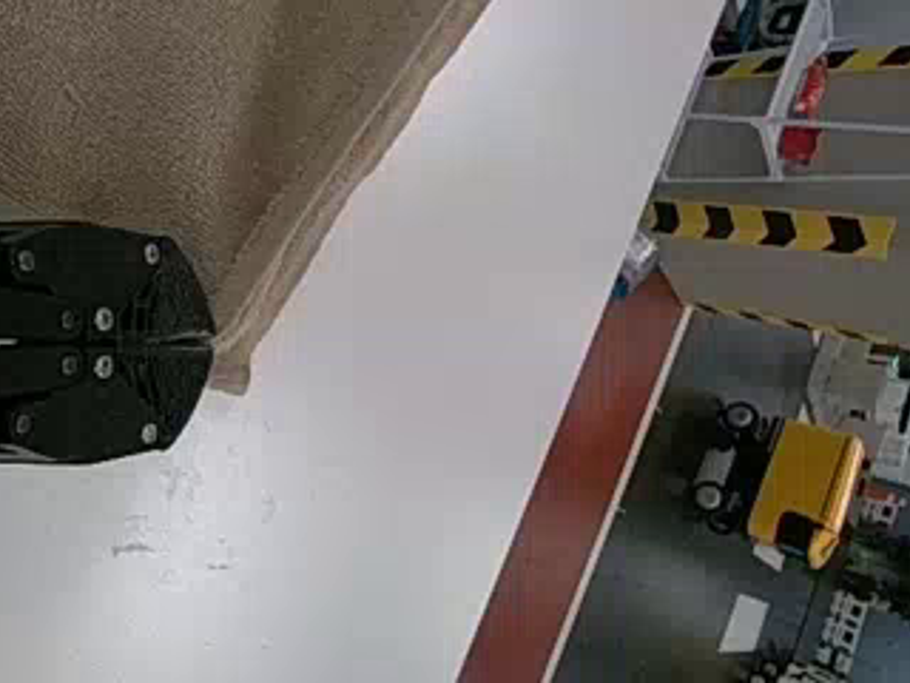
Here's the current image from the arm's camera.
Taking its longest dimension, the yellow machine @ column 809, row 488 measures about 0.72 meters.
The yellow machine @ column 809, row 488 has a depth from the camera of 3.37 meters.
